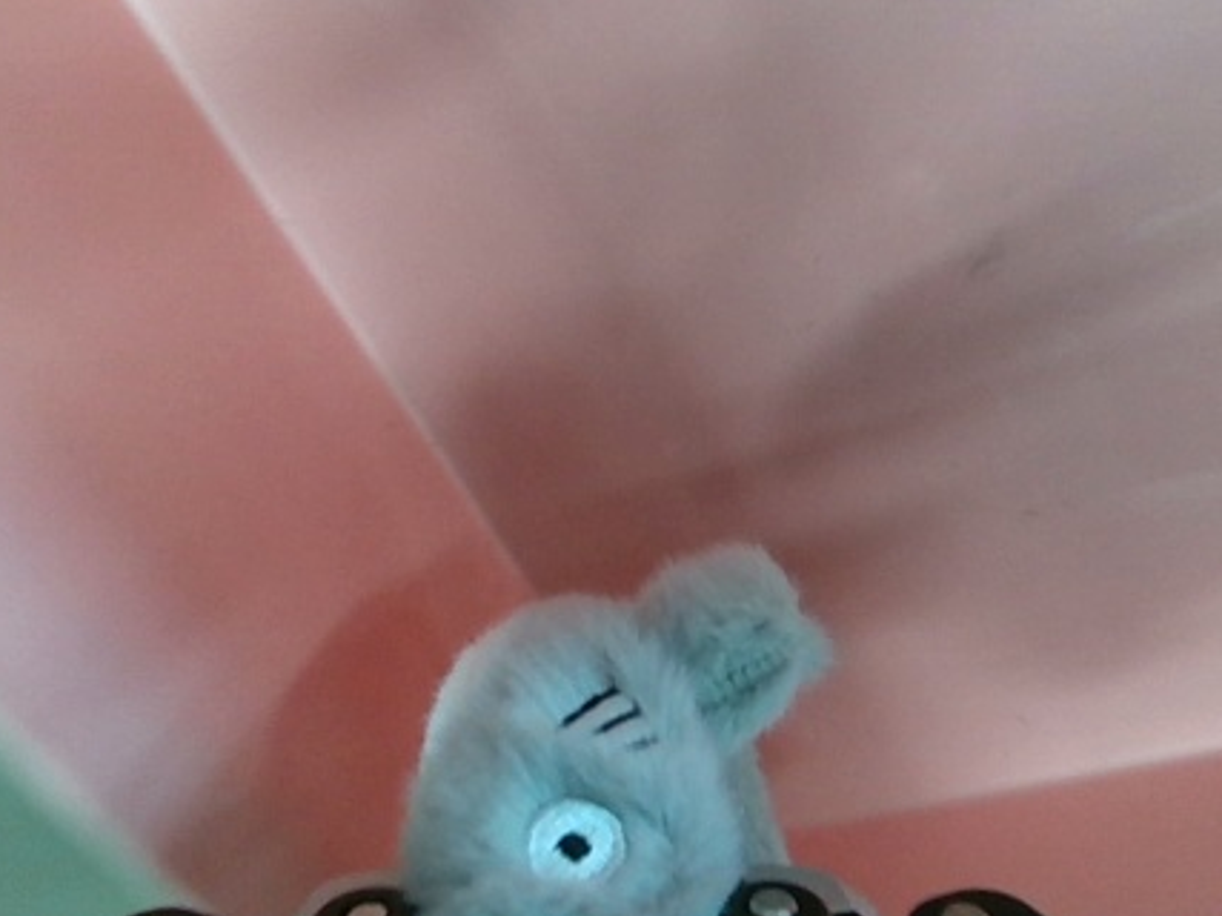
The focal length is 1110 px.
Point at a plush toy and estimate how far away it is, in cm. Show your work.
Location: (588, 808)
Endpoints: (416, 782), (768, 861)
Size in the image = sqrt((768 - 416)^2 + (861 - 782)^2) = 361 px
Real size ≈ 4.3 cm
Depth = focal length * real size / size in the image = 1110 * 4.3 / 361 = 13.2 cm
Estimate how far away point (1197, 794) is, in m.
0.24
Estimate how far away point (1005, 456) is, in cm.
21.0
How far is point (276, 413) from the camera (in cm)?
19.5
